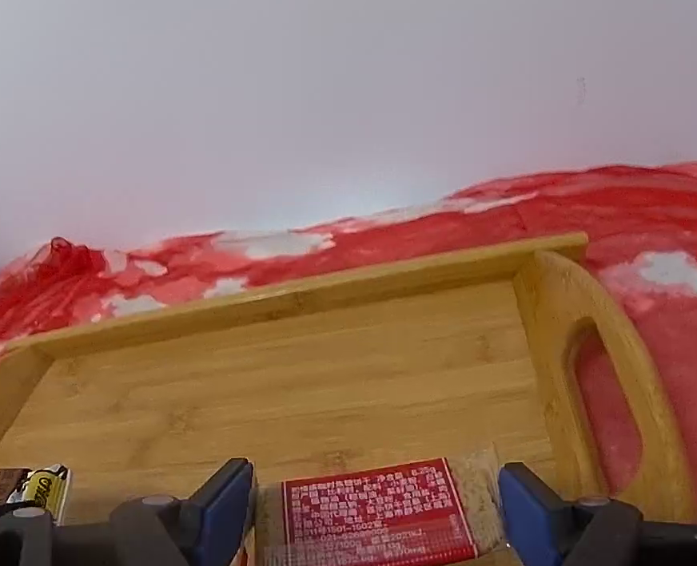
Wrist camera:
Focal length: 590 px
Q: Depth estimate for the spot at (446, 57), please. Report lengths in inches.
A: around 17.8 in
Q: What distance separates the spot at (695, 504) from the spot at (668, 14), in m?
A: around 0.416 m
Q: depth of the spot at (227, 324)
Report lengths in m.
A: around 0.338 m
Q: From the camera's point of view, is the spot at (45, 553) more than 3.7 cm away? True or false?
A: true
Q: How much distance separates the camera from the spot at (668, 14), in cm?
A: around 39.6 cm
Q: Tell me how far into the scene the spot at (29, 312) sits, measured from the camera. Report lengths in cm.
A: around 51.3 cm
